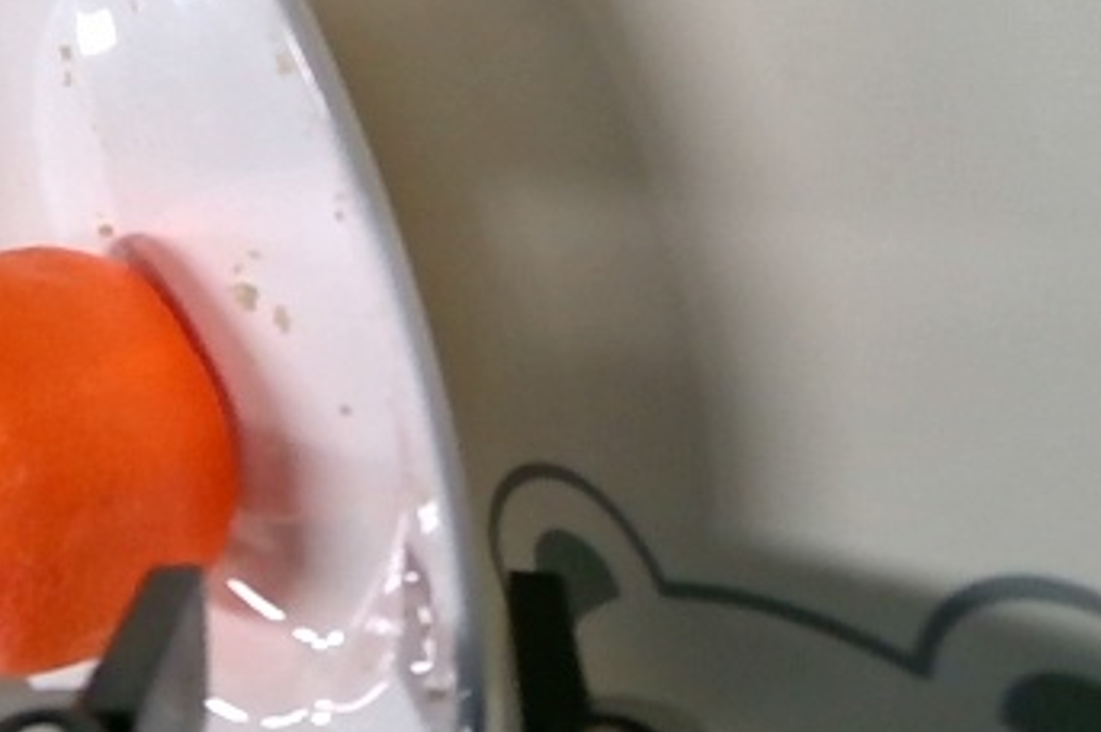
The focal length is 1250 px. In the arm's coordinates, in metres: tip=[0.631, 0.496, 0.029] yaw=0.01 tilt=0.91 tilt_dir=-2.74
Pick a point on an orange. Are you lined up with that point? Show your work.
Orange: pixel (33, 425)
Where the gripper would land, going straight down: (503, 555)
Gap right in the image ~ -0.064 m
Gap up in the image ~ 0.008 m
Image right, in the arm's axes = (cos(yaw), sin(yaw)) = (cos(0.01), sin(0.01)) = (1.000, 0.010)
Image up, in the arm's axes = (-sin(yaw), cos(yaw)) = (-0.010, 1.000)
Move = gap right * image right + gap up * image up = -0.064 * (1.000, 0.010) + 0.008 * (-0.010, 1.000) = (-0.064, 0.007) m
Goal = tip + move = (0.631, 0.496) + (-0.064, 0.007) = (0.567, 0.503) m
Length of the move = sqrt((-0.064)**2 + 0.007**2) = 0.064 m
Lined up (within 0.02 m)? 0.064 >= 0.02, so no
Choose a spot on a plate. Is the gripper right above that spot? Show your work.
Plate: pixel (62, 49)
Where the gripper would land, going straight down: (503, 555)
Gap right in the image ~ -0.108 m
Gap up in the image ~ 0.052 m
Image right, in the arm's axes = (cos(yaw), sin(yaw)) = (cos(0.01), sin(0.01)) = (1.000, 0.010)
Image up, in the arm's axes = (-sin(yaw), cos(yaw)) = (-0.010, 1.000)
Move = gap right * image right + gap up * image up = -0.108 * (1.000, 0.010) + 0.052 * (-0.010, 1.000) = (-0.109, 0.051) m
Goal = tip + move = (0.631, 0.496) + (-0.109, 0.051) = (0.522, 0.547) m
Length of the move = sqrt((-0.109)**2 + 0.051**2) = 0.120 m
Lined up (within 0.02 m)? 0.120 >= 0.02, so no
